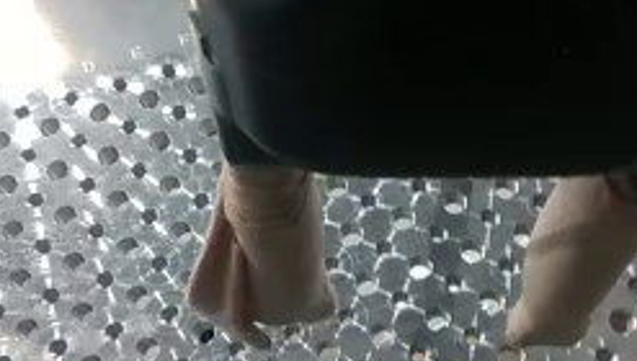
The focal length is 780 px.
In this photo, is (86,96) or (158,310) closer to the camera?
(158,310)

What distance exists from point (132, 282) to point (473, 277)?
0.404 ft

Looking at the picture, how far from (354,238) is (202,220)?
0.189 feet

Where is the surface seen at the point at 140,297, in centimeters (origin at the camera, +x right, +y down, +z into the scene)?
(-6.5, 4.3, 29.0)

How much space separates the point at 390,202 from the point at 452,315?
0.161ft

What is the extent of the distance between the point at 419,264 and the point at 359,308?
2.7 centimetres

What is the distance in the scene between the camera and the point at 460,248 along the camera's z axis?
0.914 feet

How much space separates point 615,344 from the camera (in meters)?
0.26

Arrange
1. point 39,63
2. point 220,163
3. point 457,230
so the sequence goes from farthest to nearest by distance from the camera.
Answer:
point 39,63, point 220,163, point 457,230

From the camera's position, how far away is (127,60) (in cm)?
33.2

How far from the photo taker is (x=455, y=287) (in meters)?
0.28

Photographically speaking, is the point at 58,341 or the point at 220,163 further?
the point at 220,163

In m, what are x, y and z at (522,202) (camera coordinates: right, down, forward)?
(0.075, 0.008, 0.283)

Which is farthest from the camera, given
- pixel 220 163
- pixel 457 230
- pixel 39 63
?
pixel 39 63

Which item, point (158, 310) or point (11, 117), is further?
point (11, 117)

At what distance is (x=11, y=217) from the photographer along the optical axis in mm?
307

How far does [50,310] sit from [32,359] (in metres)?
0.02

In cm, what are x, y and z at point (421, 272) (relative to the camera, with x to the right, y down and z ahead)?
(3.7, 3.3, 28.0)

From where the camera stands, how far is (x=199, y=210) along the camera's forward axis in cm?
29.9

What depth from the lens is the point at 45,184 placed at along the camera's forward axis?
31.2cm

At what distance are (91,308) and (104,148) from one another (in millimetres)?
65

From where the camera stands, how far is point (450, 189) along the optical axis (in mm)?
289

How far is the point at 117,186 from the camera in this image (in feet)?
1.01
